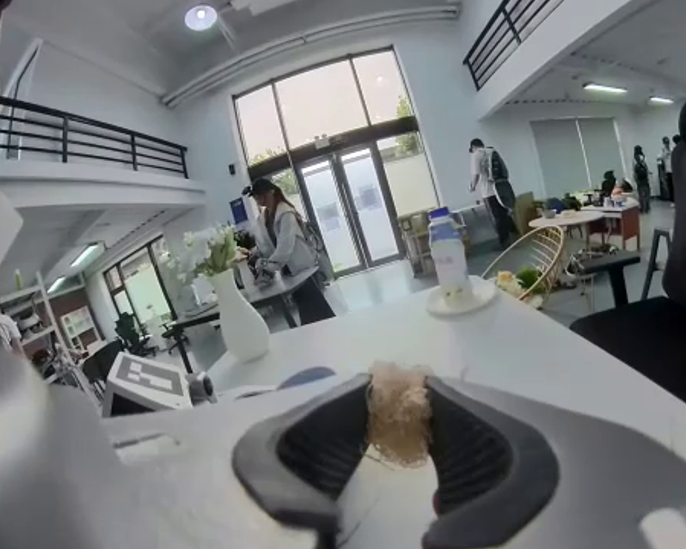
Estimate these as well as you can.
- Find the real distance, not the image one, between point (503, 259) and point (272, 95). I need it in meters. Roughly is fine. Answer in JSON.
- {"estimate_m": 5.2}
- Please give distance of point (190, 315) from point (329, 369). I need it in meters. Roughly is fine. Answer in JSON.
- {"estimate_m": 1.7}
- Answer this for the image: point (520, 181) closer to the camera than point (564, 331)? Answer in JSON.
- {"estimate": false}
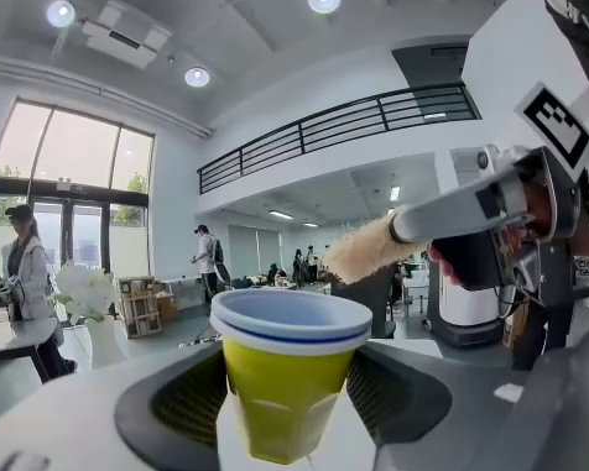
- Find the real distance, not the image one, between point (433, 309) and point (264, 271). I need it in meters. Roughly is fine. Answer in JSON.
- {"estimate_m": 5.9}
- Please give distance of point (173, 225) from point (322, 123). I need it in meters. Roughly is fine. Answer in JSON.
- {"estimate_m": 3.9}
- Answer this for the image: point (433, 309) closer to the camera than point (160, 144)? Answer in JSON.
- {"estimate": true}
